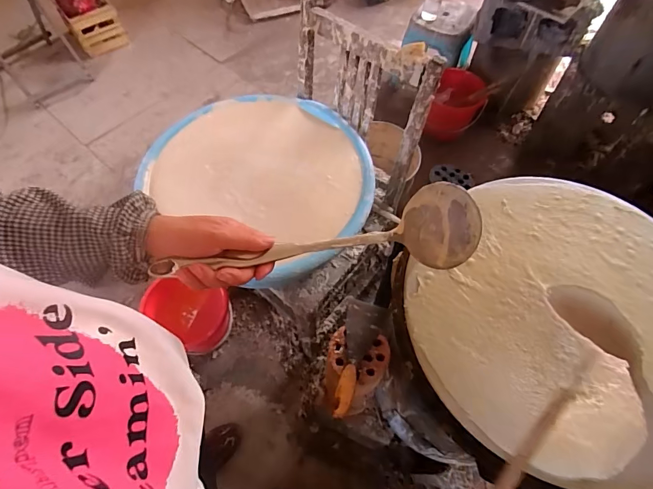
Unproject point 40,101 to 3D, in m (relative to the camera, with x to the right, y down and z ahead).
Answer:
(-1.493, -0.747, 2.085)

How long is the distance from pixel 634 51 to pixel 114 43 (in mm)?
2457

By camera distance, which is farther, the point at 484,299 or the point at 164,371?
the point at 484,299

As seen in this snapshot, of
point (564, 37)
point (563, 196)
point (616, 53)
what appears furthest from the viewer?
point (564, 37)

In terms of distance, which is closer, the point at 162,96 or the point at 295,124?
the point at 295,124

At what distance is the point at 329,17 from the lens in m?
0.872

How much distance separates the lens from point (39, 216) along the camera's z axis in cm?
37.0

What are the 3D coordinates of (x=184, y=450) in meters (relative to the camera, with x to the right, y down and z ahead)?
(-0.121, 0.176, 0.340)

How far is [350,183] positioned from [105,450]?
2.361 ft

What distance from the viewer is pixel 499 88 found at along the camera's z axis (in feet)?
5.434

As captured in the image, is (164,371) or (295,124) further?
(295,124)

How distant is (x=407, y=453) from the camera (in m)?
1.193

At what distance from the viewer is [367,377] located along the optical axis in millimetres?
619

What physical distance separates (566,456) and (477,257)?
0.770ft

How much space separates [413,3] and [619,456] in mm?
2653

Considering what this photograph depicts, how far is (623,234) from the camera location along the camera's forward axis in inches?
21.10

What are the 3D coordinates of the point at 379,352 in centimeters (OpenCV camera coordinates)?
(8.4, 17.2, 63.6)

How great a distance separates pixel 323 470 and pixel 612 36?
1706mm

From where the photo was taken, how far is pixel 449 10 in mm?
1822

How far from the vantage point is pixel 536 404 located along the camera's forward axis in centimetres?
43.8

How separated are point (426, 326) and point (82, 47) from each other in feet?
8.365

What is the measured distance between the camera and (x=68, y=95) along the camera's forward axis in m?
2.109

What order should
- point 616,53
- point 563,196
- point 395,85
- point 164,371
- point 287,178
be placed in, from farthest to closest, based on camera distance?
point 395,85 → point 616,53 → point 287,178 → point 563,196 → point 164,371
